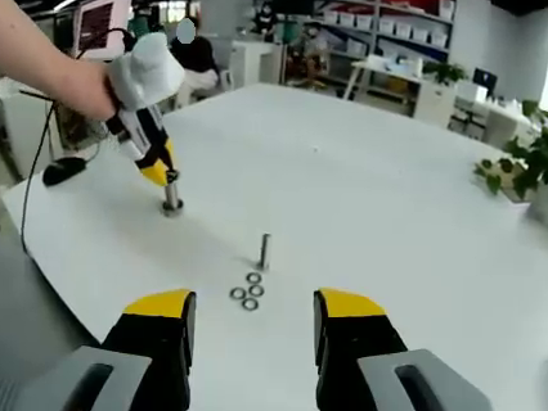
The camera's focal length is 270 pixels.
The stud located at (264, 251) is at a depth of 0.33 meters.
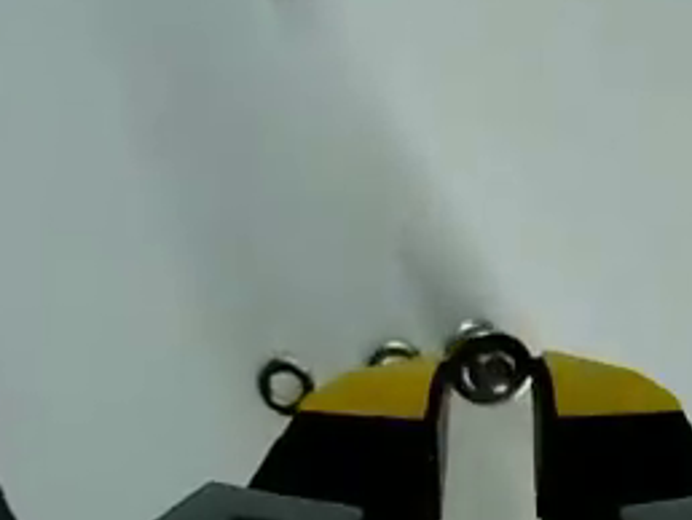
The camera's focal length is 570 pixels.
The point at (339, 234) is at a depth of 0.19 meters.
